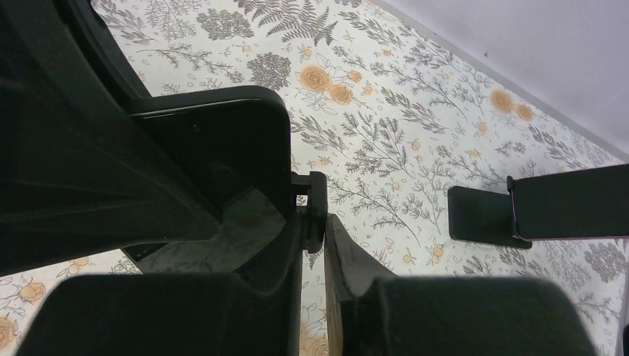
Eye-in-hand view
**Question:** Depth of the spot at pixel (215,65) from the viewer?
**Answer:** ~15.9 in

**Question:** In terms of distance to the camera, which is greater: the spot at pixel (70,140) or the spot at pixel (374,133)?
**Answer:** The spot at pixel (374,133)

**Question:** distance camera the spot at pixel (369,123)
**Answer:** ~16.7 in

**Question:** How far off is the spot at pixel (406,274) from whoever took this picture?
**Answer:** ~14.6 in

